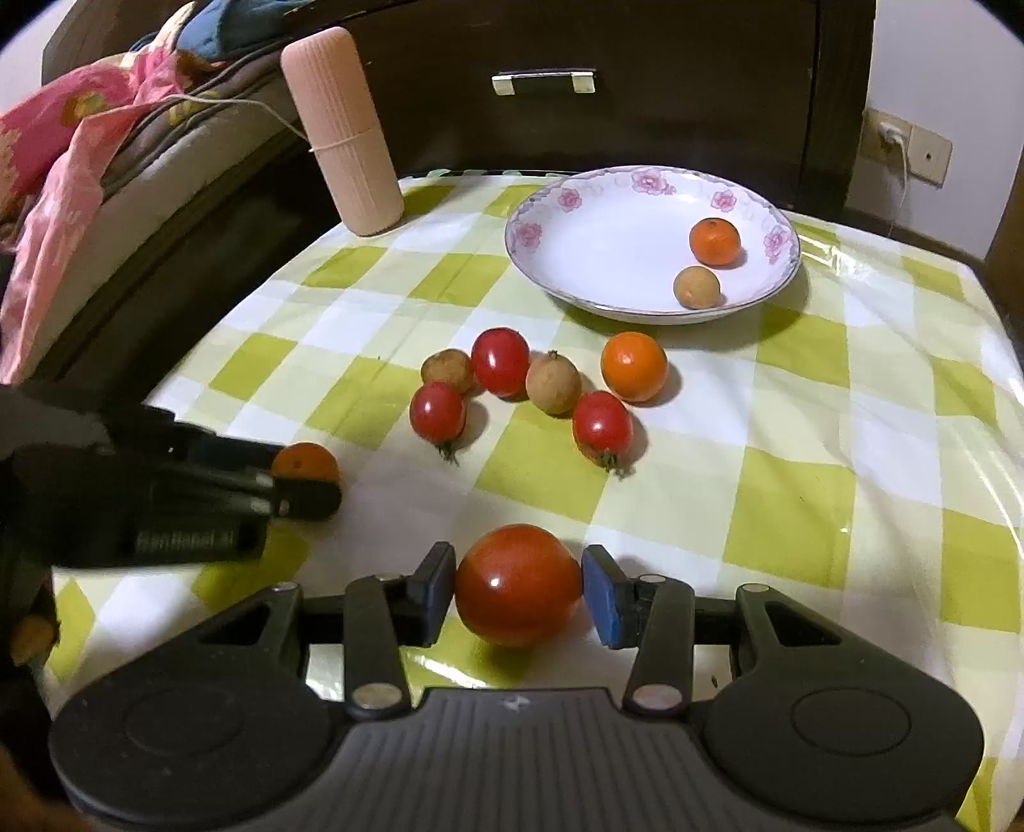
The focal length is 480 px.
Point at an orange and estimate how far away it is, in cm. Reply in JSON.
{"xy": [634, 366], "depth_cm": 21.0}
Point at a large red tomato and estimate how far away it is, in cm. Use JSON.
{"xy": [517, 583], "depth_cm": 12.2}
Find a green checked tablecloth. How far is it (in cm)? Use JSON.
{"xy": [793, 448], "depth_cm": 19.6}
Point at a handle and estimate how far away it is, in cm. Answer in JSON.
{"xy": [544, 82], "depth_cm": 32.1}
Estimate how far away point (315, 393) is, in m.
0.268
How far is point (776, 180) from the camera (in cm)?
33.1
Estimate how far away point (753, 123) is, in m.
0.298
